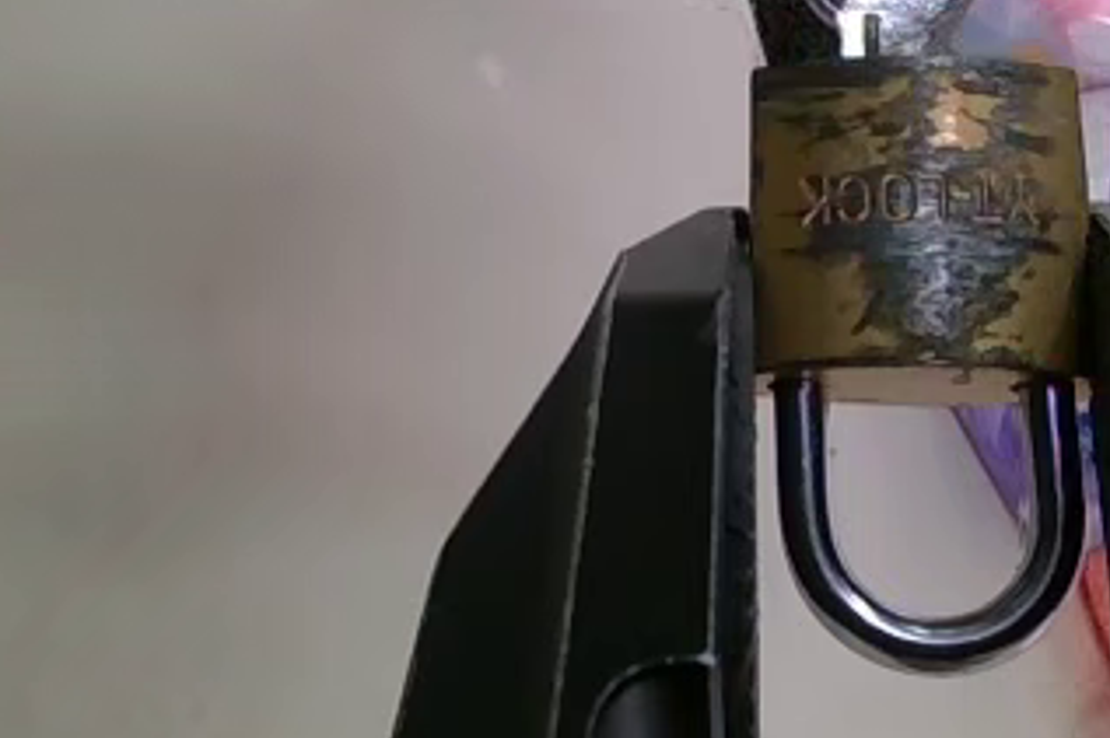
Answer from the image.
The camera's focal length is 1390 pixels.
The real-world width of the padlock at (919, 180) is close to 2.4 centimetres.
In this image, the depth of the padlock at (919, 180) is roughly 9.6 centimetres.
